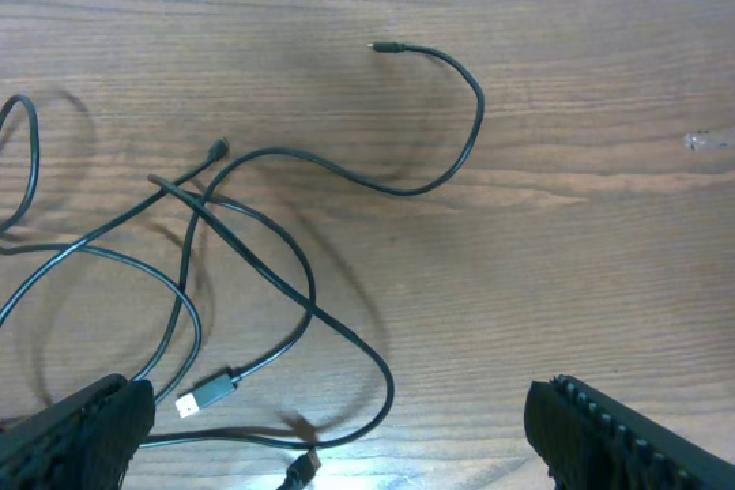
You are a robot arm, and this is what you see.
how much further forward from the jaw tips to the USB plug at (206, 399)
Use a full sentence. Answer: For the fingertips to be even with the USB plug at (206, 399), the arm must advance 148 mm.
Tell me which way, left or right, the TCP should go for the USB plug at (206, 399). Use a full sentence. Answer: In this image, the USB plug at (206, 399) sits on the gripper's left.
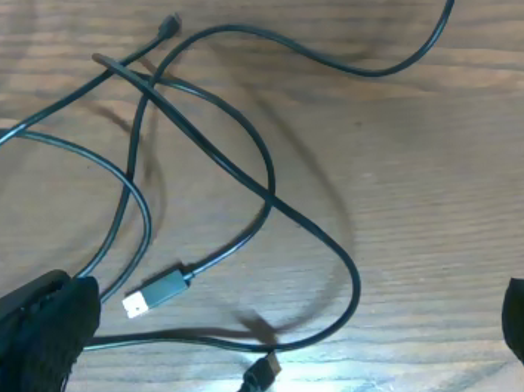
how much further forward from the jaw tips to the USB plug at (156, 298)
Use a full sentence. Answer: For the fingertips to be even with the USB plug at (156, 298), the arm must advance 148 mm.
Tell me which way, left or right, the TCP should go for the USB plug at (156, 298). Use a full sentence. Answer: In this image, the USB plug at (156, 298) sits on the gripper's left.
